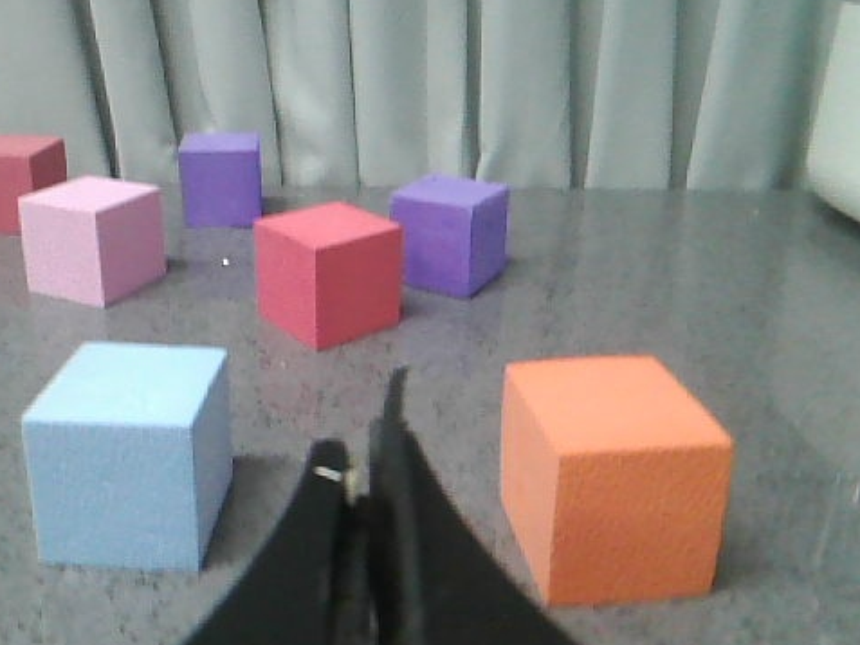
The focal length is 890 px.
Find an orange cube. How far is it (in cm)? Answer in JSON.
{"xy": [617, 462], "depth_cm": 28.5}
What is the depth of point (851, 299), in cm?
55.3
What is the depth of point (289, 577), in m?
0.080
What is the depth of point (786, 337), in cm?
50.2
